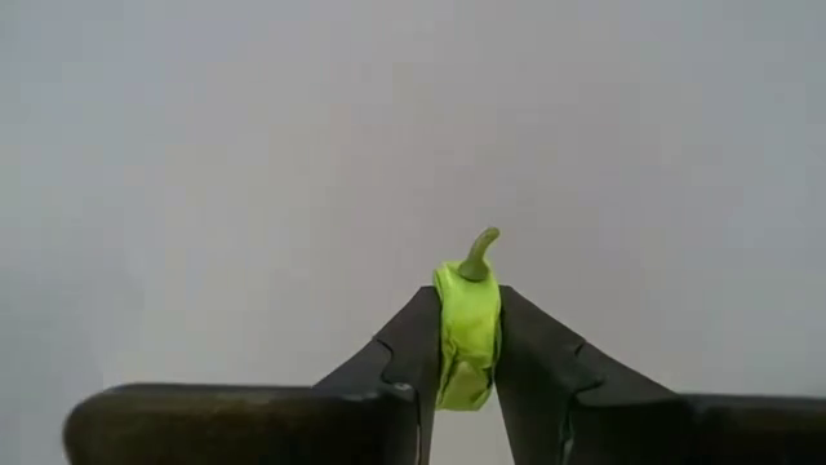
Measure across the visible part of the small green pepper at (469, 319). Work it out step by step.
Actual size ≈ 1.3 cm
Edge pixels: (441, 320), (499, 319)
Size in the image = √((499 − 441)² + (320 − 319)²) = 58 px
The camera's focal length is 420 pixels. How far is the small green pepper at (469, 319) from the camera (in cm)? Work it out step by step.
Depth = focal length × actual size ÷ size in the image = 420 × 1.3 ÷ 58 = 9.4 cm
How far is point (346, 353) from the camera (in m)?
0.21
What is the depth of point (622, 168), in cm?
18.5
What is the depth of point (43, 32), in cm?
19.8
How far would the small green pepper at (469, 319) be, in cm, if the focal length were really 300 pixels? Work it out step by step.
Depth = focal length × actual size ÷ size in the image = 300 × 1.3 ÷ 58 = 6.7 cm
